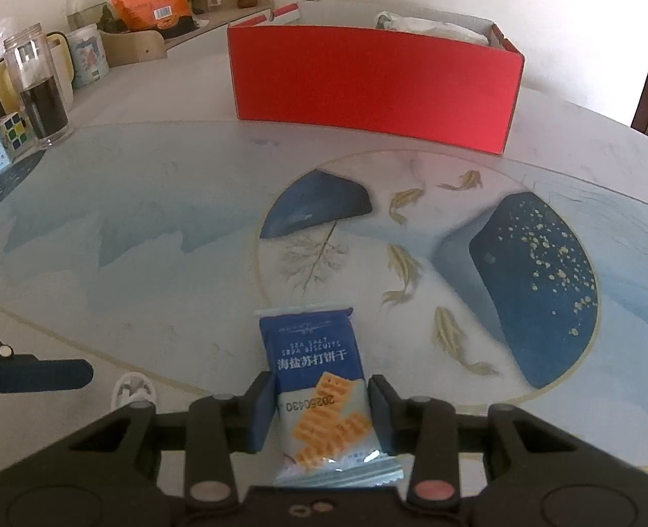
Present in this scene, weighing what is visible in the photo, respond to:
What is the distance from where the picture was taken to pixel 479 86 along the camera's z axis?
0.291 metres

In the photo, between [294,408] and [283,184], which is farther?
[283,184]

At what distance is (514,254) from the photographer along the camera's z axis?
24.1 centimetres

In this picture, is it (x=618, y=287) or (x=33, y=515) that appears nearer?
(x=33, y=515)

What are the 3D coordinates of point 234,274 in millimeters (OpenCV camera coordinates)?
(-55, 6, 229)

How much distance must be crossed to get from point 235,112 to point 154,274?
253mm

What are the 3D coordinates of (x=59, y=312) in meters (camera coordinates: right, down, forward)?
(-0.177, 0.029, 0.209)

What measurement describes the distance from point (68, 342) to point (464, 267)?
254mm

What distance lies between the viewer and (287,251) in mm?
242

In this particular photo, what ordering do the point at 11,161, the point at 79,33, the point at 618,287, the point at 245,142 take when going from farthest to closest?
the point at 79,33 > the point at 11,161 > the point at 245,142 > the point at 618,287

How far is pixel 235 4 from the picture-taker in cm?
104.3

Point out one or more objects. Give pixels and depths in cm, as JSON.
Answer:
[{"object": "blue sea-salt biscuit packet", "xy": [314, 362], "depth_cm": 14.2}, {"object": "red box", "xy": [373, 81], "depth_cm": 31.8}, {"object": "puzzle cube", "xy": [15, 133], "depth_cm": 41.3}]

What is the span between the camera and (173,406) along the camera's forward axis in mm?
168

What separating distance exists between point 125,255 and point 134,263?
1.4cm

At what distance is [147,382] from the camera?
17.5cm

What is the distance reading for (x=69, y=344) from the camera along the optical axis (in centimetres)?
19.2

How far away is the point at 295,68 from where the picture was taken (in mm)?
327

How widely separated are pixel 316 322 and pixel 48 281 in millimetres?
215
